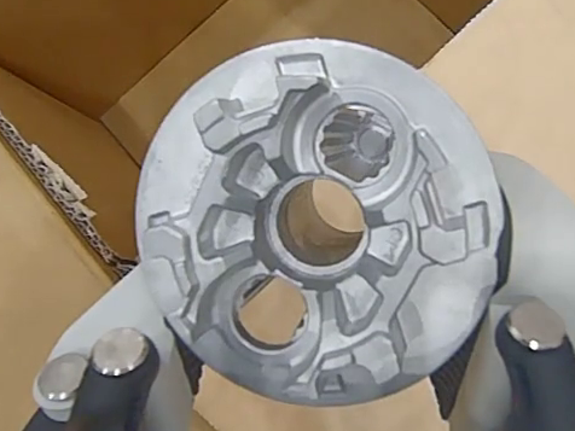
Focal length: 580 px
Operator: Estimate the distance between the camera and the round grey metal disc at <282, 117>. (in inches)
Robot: 3.5
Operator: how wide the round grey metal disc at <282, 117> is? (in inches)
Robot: 2.2
